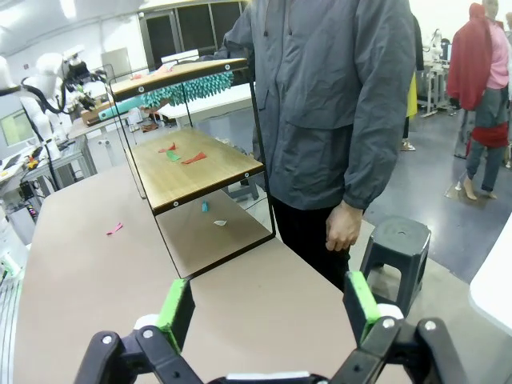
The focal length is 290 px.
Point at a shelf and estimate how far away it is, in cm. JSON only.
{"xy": [201, 164], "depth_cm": 53.6}
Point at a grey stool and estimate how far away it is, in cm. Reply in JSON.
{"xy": [396, 241], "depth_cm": 108.8}
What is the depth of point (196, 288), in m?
0.48
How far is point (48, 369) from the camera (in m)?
0.34
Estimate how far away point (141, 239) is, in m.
0.63
